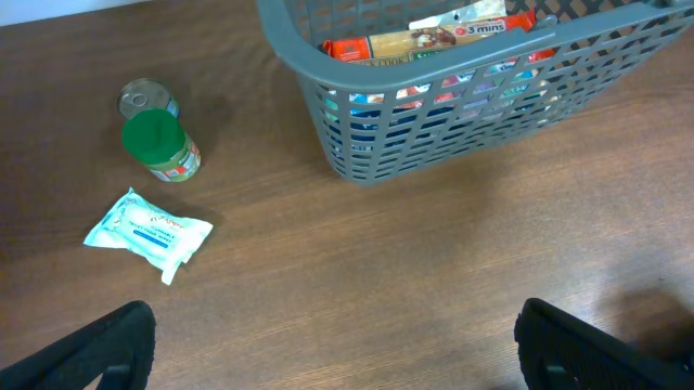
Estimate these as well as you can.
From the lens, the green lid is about 417 mm away.
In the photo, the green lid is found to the left of the gripper.
